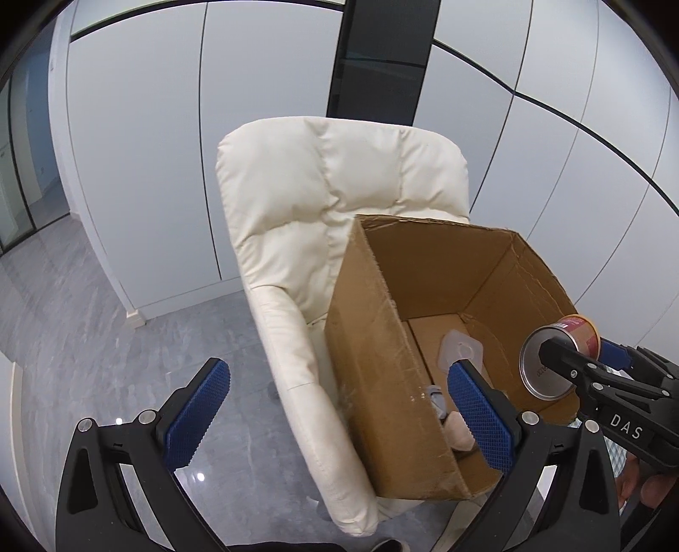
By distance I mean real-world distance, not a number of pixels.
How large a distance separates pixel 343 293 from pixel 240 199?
0.186 metres

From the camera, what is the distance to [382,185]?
45.6 centimetres

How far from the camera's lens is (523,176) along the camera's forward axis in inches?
43.22

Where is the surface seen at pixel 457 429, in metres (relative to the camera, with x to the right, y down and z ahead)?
(0.175, 0.208, 0.310)

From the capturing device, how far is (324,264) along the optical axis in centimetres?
42.9

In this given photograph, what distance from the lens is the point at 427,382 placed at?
1.280 feet

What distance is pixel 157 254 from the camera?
2.297 ft

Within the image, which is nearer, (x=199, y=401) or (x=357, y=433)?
(x=199, y=401)

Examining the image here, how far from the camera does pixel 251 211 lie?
0.328 metres

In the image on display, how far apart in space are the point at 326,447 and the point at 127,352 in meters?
0.945

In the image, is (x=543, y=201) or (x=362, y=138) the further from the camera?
(x=543, y=201)

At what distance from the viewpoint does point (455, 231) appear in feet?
1.066

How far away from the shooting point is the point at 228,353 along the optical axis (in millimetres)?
826

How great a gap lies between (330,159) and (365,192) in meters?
0.090

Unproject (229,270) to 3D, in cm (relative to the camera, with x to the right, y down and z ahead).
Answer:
(-40.5, -6.1, 92.1)

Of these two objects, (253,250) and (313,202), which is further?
(313,202)

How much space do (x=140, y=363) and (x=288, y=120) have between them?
2.986ft
